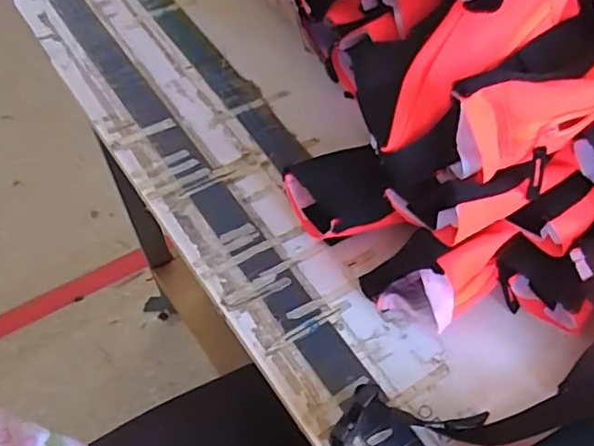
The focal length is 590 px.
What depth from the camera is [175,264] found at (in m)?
1.242

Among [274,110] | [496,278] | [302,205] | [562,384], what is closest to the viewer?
[562,384]

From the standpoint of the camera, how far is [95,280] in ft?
4.730

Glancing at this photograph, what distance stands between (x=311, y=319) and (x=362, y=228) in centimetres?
10.2

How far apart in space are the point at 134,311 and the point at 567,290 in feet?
3.526

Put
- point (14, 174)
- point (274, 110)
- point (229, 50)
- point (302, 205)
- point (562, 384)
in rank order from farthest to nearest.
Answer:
1. point (14, 174)
2. point (229, 50)
3. point (274, 110)
4. point (302, 205)
5. point (562, 384)

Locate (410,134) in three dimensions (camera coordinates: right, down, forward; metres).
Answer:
(0.098, -0.073, 0.511)

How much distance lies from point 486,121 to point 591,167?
0.114 meters

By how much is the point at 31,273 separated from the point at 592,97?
4.357ft

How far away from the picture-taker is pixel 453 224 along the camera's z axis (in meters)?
0.499

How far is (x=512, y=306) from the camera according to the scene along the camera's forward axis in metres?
0.527

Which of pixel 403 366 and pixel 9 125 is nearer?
pixel 403 366

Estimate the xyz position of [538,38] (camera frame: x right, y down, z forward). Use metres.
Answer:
(0.210, -0.157, 0.521)

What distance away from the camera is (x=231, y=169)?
0.646 meters

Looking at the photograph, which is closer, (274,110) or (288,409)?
(288,409)

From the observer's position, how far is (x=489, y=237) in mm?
508

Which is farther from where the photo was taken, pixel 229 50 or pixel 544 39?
pixel 229 50

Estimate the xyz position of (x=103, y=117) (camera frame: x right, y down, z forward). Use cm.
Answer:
(-20.7, -10.9, 69.5)

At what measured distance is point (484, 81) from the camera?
0.464 m

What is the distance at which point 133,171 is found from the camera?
650 mm

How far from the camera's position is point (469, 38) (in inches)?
20.21

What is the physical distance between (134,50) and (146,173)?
0.683ft

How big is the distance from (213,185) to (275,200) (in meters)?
0.067
